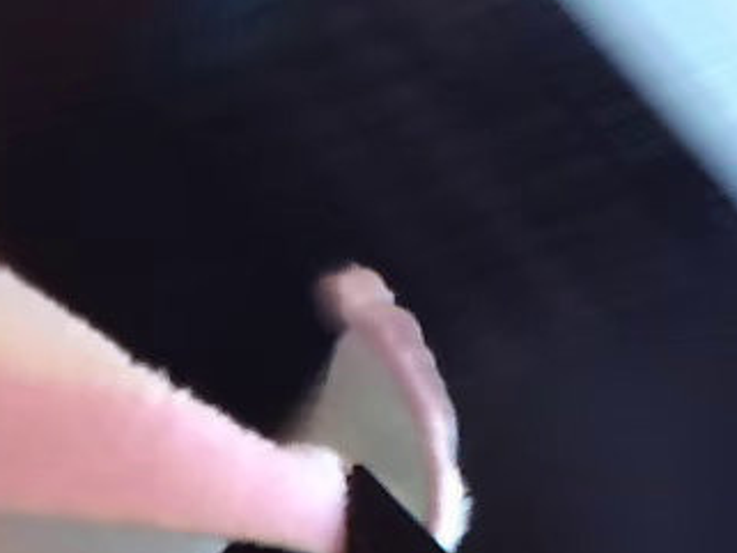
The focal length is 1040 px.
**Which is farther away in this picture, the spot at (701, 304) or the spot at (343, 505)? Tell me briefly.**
The spot at (701, 304) is further.

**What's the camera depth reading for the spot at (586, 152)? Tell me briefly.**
I'd estimate 313 mm.

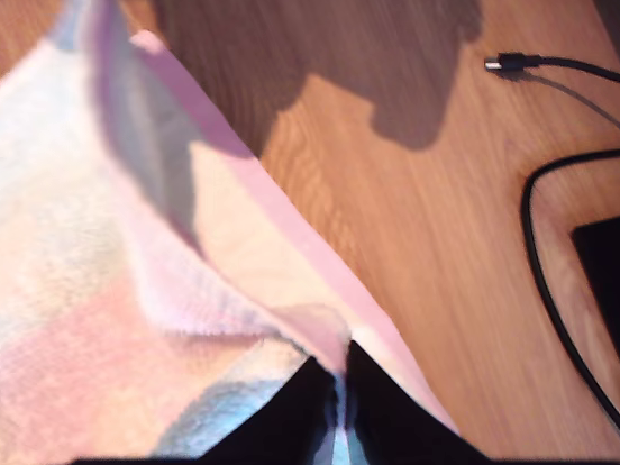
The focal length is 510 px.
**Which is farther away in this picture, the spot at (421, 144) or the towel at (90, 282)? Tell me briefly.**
The spot at (421, 144) is further.

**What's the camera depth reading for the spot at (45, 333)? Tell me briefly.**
I'd estimate 174 mm.

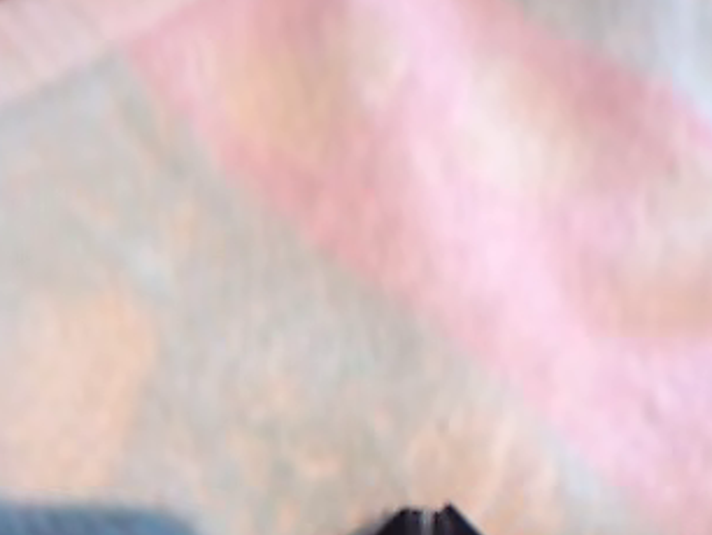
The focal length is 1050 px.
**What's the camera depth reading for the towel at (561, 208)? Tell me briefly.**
I'd estimate 193 mm.

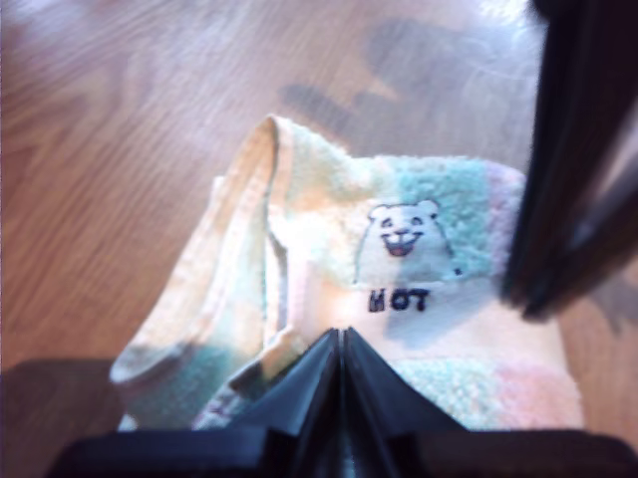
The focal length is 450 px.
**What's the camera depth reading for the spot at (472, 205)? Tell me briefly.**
I'd estimate 159 mm.

